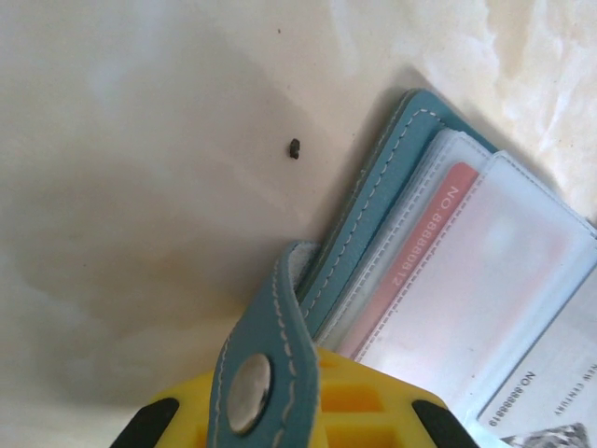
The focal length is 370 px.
When the surface at [558, 252] and the pink-edged credit card at pixel [424, 244] are compared by camera distance, the farther is the surface at [558, 252].
When the surface at [178, 106] and the surface at [505, 146] are compared by camera distance, the farther is the surface at [505, 146].
When the surface at [454, 307] and the surface at [139, 276] are compared by camera distance, the farther is the surface at [454, 307].
The depth of the surface at [463, 116] is 0.092 m.
The surface at [49, 363] lies at roughly 0.073 m from the camera.
The distance of the pink-edged credit card at pixel [424, 244] from the surface at [178, 106] is about 0.064 m.
The distance of the surface at [558, 252] from the surface at [505, 146] is about 0.042 m.
